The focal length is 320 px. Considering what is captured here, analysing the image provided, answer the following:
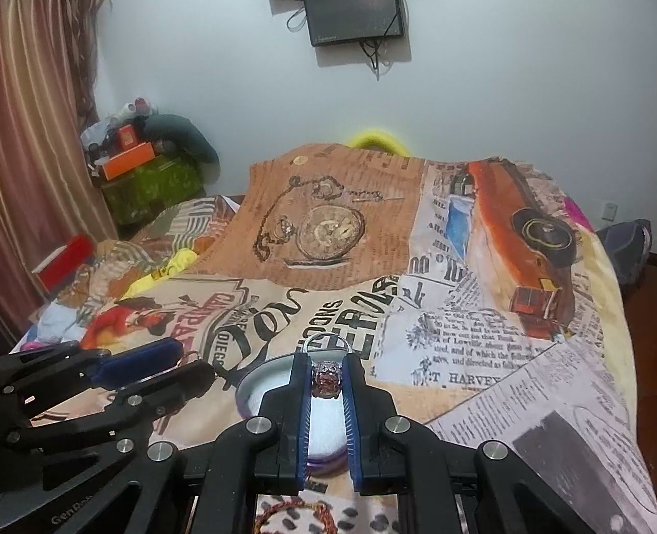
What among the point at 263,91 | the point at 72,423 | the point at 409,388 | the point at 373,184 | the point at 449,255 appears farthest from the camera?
the point at 263,91

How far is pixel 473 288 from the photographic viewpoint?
417mm

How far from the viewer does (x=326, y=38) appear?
1080 mm

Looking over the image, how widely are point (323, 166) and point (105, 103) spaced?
79.92 inches

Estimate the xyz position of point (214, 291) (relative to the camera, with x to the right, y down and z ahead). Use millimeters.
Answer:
(-188, 39, 503)

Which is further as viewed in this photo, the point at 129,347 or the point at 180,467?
the point at 129,347

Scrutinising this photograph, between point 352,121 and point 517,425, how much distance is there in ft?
4.600

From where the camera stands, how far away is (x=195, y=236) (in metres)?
0.983

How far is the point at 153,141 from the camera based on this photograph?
4.426 ft

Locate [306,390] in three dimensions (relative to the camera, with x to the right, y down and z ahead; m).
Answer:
(-0.007, 0.037, 0.091)

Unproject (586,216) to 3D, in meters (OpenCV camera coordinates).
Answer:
(1.273, -0.274, 1.170)

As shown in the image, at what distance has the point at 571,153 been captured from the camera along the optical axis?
41.24 inches

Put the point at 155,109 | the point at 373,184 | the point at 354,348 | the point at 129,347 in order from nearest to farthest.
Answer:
the point at 354,348 < the point at 129,347 < the point at 373,184 < the point at 155,109

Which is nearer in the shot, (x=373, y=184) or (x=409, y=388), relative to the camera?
(x=409, y=388)

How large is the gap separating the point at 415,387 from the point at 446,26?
136.1 cm

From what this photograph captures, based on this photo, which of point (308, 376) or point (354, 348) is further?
point (354, 348)

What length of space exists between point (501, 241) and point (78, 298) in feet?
3.604

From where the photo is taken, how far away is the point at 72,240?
0.993m

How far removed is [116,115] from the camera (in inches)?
51.88

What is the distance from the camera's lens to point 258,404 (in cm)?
22.2

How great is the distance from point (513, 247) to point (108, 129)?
1.879 m

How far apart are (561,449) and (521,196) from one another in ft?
1.843

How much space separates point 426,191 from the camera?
26.16 inches
